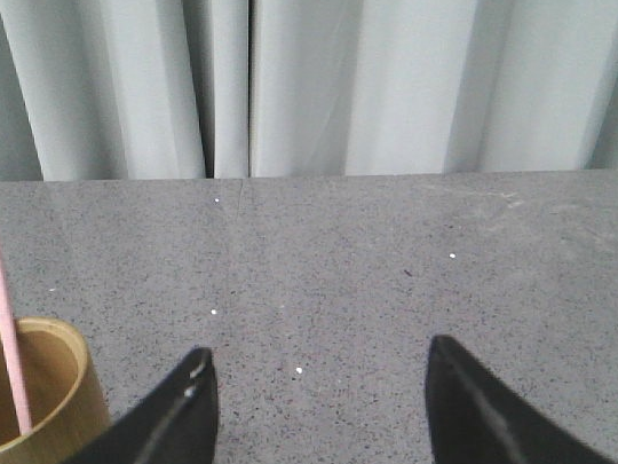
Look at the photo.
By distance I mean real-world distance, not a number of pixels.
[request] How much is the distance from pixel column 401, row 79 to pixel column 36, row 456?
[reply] 52.4cm
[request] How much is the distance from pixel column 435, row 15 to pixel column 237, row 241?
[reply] 31.0cm
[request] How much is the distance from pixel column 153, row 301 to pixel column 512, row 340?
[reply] 30.1cm
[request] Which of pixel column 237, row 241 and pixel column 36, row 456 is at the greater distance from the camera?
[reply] Pixel column 237, row 241
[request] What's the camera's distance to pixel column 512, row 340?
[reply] 45.1cm
